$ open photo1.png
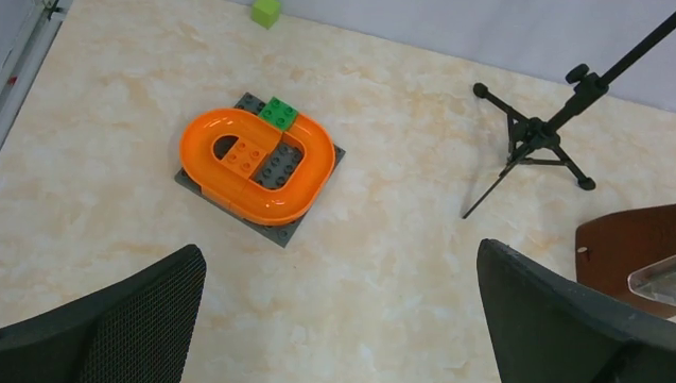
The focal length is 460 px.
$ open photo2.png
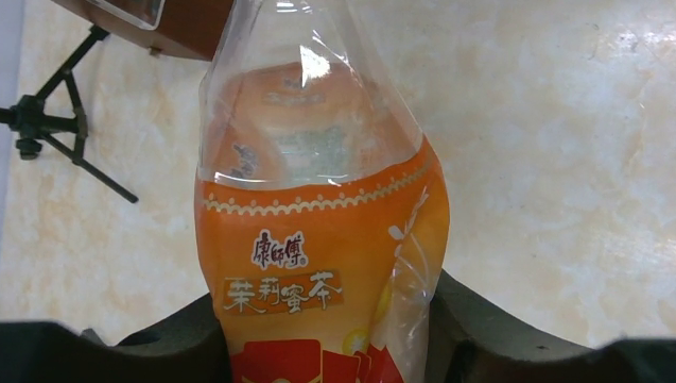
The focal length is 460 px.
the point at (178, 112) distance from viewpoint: 427 mm
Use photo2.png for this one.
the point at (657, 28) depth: 255 mm
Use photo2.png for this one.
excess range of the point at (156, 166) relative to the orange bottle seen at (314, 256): 356 mm
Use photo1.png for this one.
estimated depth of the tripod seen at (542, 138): 491 mm
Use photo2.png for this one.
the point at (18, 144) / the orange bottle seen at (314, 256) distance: 458 mm
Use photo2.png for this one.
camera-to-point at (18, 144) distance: 428 mm
